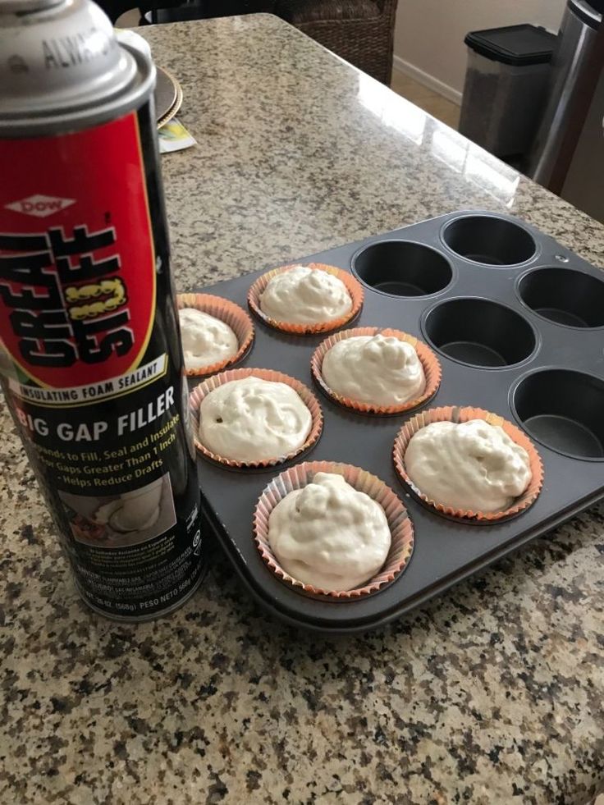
Q1. Does the paper cupcake liner @ x=359, y=484 measure wider than 9.2 centimetres across?
A1. No

Q2. Let me know the depth of the paper cupcake liner @ x=359, y=484.
A2. 43.2 centimetres

